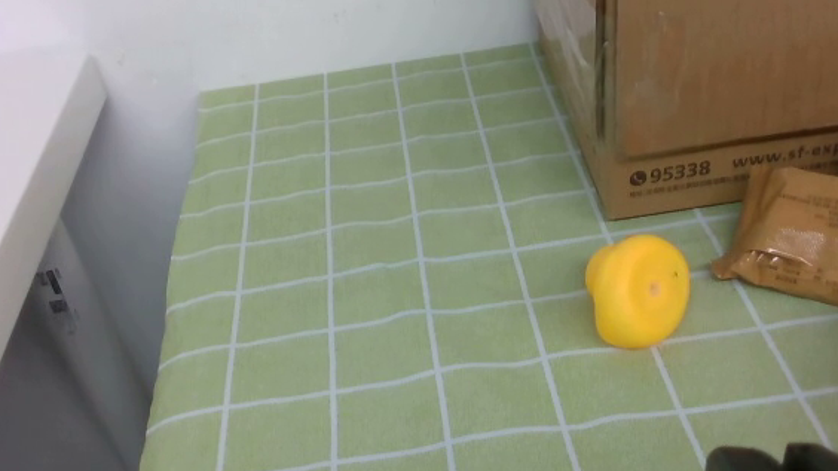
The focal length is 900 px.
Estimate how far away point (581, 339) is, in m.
0.389
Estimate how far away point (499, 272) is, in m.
0.431
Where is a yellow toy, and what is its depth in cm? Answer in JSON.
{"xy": [639, 290], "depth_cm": 36.8}
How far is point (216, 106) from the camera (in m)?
0.604
